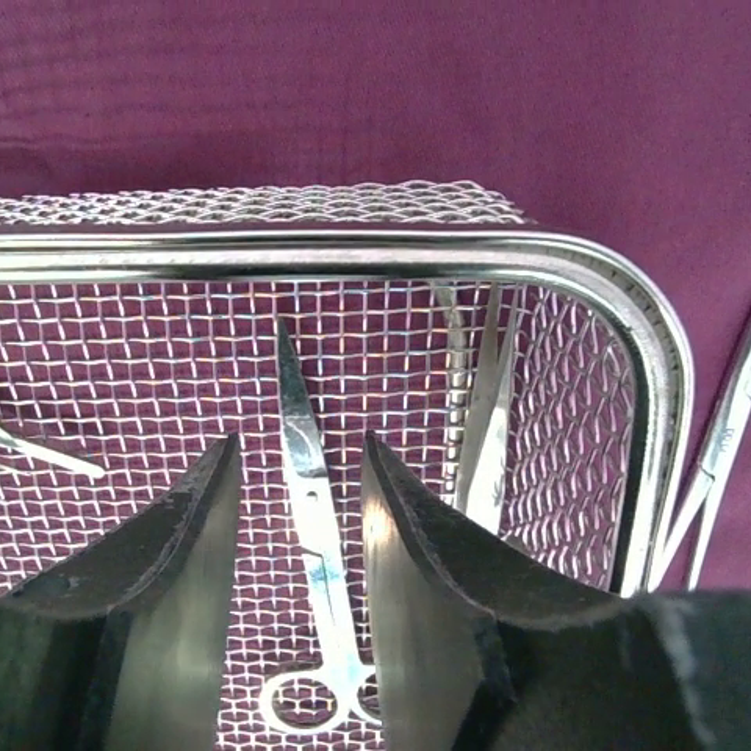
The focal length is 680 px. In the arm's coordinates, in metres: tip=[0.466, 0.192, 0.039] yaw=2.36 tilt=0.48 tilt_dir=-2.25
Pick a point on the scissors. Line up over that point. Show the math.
Scissors: pixel (736, 399)
Spot straight below the gripper: (301, 426)
Error right in the image ≈ 0.105 m
Error up in the image ≈ 0.005 m
Image right, in the arm's axes = (cos(yaw), sin(yaw)) = (cos(2.36), sin(2.36)) = (-0.710, 0.704)
Image up, in the arm's axes = (-sin(yaw), cos(yaw)) = (-0.704, -0.710)
Move = error right × image right + error up × image up = 0.105 × (-0.710, 0.704) + 0.005 × (-0.704, -0.710) = (-0.078, 0.070) m
New position = tip + move = (0.466, 0.192) + (-0.078, 0.070) = (0.388, 0.262) m
Distance to move = √((-0.078)² + 0.070²) = 0.105 m
Lined up to begin with (within 0.02 m)? 0.105 ≥ 0.02, so no
